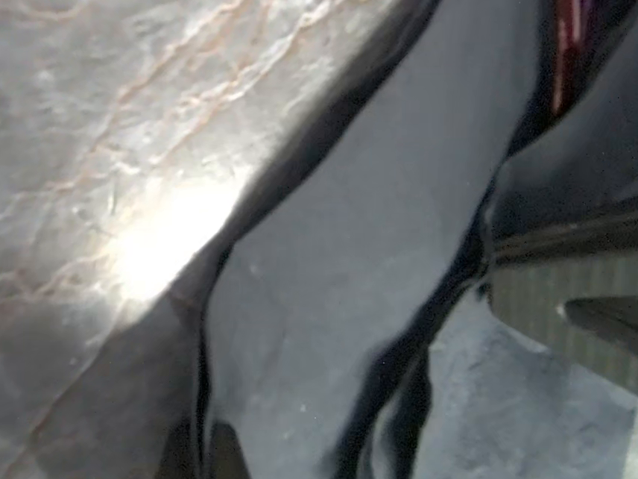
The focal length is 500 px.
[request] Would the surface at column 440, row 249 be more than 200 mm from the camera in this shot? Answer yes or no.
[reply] No.
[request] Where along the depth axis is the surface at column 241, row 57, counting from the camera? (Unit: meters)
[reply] Approximately 0.078 m.
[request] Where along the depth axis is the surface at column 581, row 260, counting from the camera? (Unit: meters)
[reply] Approximately 0.118 m.
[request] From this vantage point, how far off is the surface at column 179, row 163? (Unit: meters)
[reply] Approximately 0.077 m.
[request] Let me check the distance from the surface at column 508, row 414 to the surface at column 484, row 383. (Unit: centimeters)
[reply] Approximately 1.4 cm.
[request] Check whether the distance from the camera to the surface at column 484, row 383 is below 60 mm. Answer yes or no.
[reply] No.
